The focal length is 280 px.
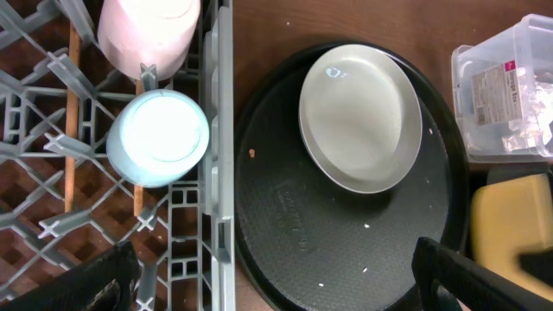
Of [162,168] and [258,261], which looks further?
[258,261]

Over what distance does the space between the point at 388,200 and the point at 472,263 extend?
31.8cm

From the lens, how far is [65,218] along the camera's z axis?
7.28 inches

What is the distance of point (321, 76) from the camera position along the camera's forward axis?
0.348 m

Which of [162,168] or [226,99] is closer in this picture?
[162,168]

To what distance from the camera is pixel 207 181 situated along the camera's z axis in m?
0.236

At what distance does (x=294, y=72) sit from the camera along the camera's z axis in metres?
0.340

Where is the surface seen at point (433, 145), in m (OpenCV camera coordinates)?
(0.233, -0.016, 0.417)

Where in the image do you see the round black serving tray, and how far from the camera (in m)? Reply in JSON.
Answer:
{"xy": [301, 225], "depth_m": 0.327}

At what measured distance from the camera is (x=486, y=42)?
0.405 meters

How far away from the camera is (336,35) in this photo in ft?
1.230

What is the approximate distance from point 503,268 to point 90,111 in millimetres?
505

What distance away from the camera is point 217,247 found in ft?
0.698

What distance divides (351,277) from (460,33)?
0.440m

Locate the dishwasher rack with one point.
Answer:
[216, 173]

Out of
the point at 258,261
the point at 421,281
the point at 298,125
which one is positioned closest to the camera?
the point at 421,281

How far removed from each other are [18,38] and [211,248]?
0.249 m

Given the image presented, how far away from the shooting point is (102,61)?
265 mm

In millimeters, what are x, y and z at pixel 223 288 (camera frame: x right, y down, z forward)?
(-38, 93, 196)
